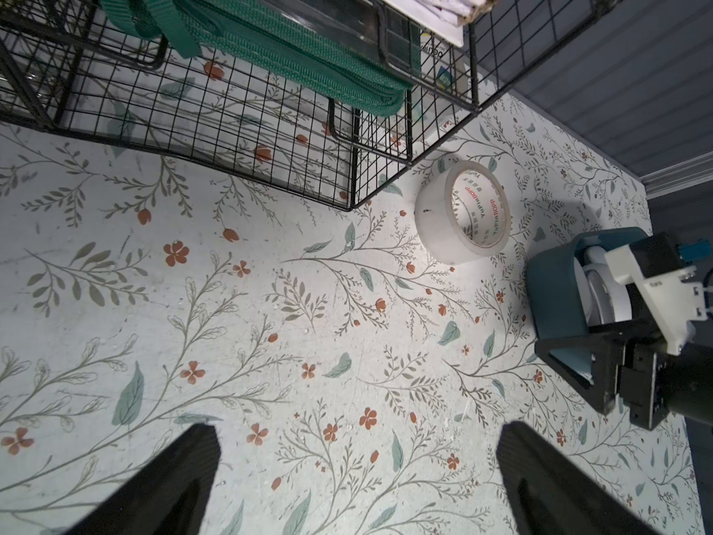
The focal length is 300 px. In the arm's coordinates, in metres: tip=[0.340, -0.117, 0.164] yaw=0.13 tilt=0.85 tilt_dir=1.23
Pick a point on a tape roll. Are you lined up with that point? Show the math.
Tape roll: at (472, 192)
Going straight down, the gripper lands at: (262, 389)
Gap right in the picture ~ 0.217 m
Gap up in the picture ~ 0.191 m
Picture right, in the arm's axes = (cos(yaw), sin(yaw)) = (cos(0.13), sin(0.13)) = (0.992, 0.130)
Picture up, in the arm's axes = (-sin(yaw), cos(yaw)) = (-0.130, 0.992)
Move = gap right * picture right + gap up * picture up = 0.217 * (0.992, 0.130) + 0.191 * (-0.130, 0.992) = (0.190, 0.218) m
New position = tip + move = (0.340, -0.117) + (0.190, 0.218) = (0.530, 0.101) m
Distance to move = sqrt(0.190**2 + 0.218**2) = 0.289 m
Lined up (within 0.02 m)? 0.289 >= 0.02, so no
